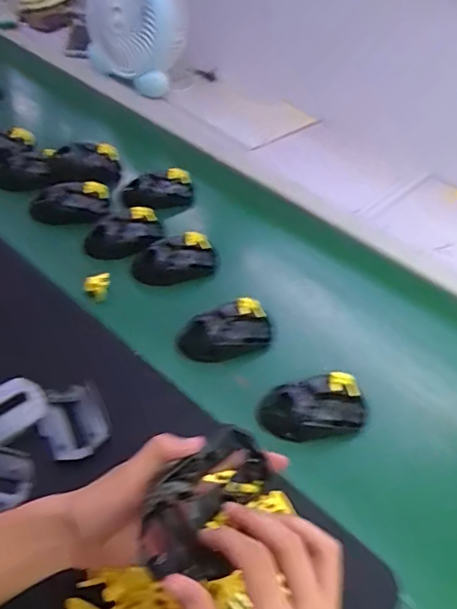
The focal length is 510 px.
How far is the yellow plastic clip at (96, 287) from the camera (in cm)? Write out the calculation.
Edge pixels: (96, 274), (96, 301)
Actual span: about 3.6 cm
Apparent span = 301 - 274 = 27 px
Distance = focal length * actual span / apparent span = 510 * 3.6 / 27 = 68.0 cm
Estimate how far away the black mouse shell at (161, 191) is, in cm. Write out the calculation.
Edge pixels: (121, 193), (193, 186)
Actual span: about 11.4 cm
Apparent span = sqrt((193 - 121)^2 + (193 - 186)^2) = 72 px
Distance = focal length * actual span / apparent span = 510 * 11.4 / 72 = 80.8 cm
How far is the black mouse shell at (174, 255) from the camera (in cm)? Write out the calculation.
Edge pixels: (131, 272), (215, 250)
Actual span: about 11.8 cm
Apparent span = sqrt((215 - 131)^2 + (272 - 250)^2) = 87 px
Distance = focal length * actual span / apparent span = 510 * 11.8 / 87 = 69.2 cm
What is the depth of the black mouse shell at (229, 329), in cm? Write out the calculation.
Edge pixels: (176, 345), (269, 318)
Actual span: about 11.5 cm
Apparent span = sqrt((269 - 176)^2 + (345 - 318)^2) = 97 px
Distance = focal length * actual span / apparent span = 510 * 11.5 / 97 = 60.5 cm
